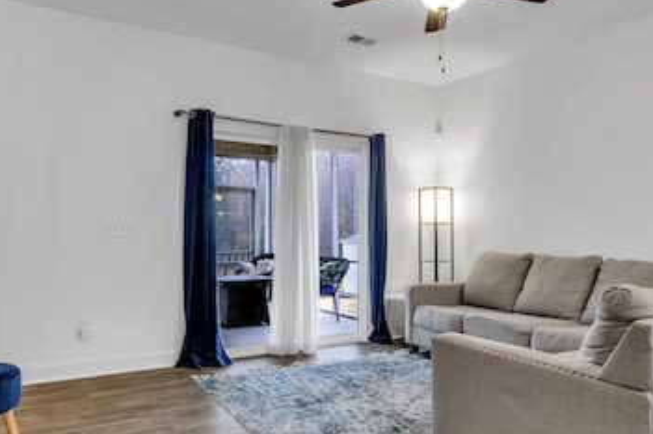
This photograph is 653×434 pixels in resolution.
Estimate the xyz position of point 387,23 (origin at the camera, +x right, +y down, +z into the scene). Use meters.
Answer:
(0.50, -1.56, 4.27)

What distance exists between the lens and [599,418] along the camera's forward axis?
1.63 metres

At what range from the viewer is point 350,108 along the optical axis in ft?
18.0

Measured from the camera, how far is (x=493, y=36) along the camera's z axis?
4.52 m

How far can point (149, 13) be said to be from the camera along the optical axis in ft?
13.5

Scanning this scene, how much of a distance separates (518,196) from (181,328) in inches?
132

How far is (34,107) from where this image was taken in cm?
401

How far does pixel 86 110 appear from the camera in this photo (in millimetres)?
4199

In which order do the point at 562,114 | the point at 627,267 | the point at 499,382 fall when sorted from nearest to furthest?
the point at 499,382 < the point at 627,267 < the point at 562,114

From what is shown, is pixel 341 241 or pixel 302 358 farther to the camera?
pixel 341 241

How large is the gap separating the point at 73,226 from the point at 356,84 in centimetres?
304

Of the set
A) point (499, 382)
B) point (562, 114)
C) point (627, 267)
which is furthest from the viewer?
point (562, 114)

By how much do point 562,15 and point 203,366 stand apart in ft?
13.2

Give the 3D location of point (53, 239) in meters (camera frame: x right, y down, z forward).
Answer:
(-2.08, 0.17, 4.04)

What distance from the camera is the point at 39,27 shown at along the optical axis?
13.2 ft

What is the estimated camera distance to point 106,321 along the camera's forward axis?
421cm

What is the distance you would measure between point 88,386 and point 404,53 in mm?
3877

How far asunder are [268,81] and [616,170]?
313 centimetres

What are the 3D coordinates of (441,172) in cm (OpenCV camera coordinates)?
(132, -51, 601)

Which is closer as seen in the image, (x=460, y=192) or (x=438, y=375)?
(x=438, y=375)

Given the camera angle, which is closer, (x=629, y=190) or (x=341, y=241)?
(x=629, y=190)

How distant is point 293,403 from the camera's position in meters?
3.44

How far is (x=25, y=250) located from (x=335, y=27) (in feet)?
9.72
